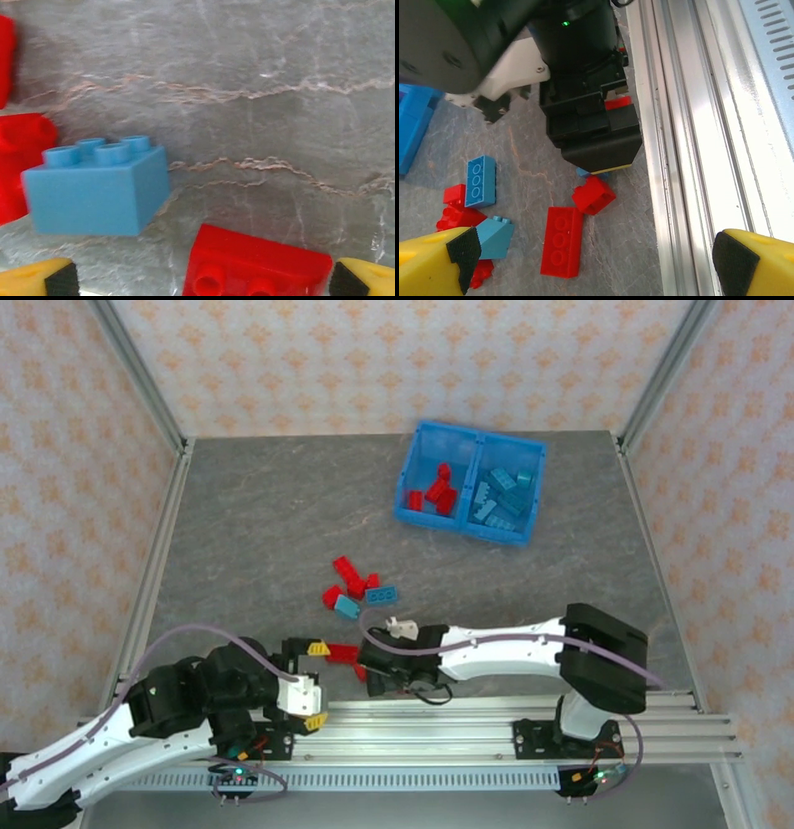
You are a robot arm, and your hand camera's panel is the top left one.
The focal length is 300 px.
Q1. How wide is the blue brick at [97, 189] from the gripper's point of view? Reply in plain English.
A1. Probably around 44 mm.

Q2. How far does the small red brick at [250, 291] lie from the point of view of this shot? Reply in plain English.
A2. I'd say 88 mm.

Q3. Give me the depth of the table at [299, 93]. Reply in plain English.
A3. Looks like 94 mm.

